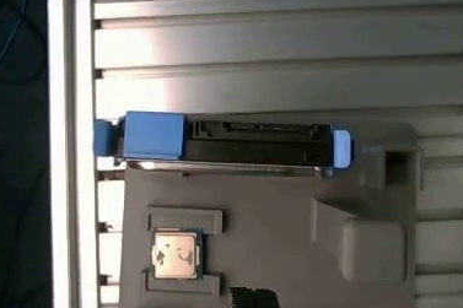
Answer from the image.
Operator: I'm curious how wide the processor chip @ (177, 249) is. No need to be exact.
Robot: 3 centimetres.
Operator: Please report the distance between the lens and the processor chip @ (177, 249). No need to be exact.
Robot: 35 centimetres.
